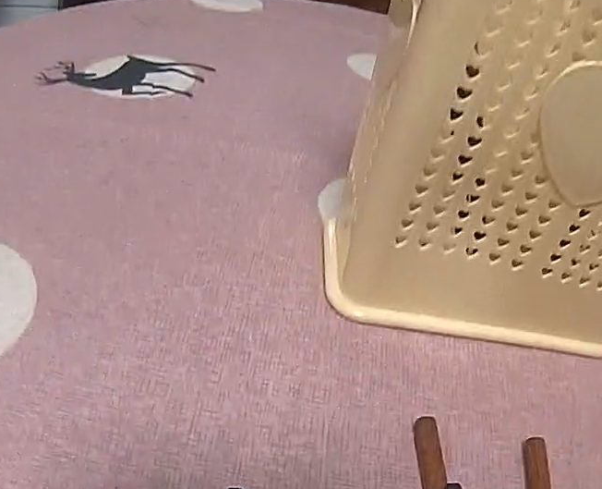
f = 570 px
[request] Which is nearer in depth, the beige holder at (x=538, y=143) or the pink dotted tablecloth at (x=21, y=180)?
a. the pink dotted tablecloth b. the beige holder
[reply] b
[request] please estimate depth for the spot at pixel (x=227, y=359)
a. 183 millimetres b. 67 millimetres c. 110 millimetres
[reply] a
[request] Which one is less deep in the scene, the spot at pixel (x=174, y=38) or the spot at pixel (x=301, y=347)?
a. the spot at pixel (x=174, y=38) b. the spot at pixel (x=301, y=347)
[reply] b
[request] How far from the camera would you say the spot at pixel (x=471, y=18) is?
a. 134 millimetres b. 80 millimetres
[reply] a
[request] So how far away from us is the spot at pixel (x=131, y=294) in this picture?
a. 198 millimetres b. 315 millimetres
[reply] a
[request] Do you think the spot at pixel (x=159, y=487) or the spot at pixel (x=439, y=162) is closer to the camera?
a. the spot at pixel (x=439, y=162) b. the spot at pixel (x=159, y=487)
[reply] b
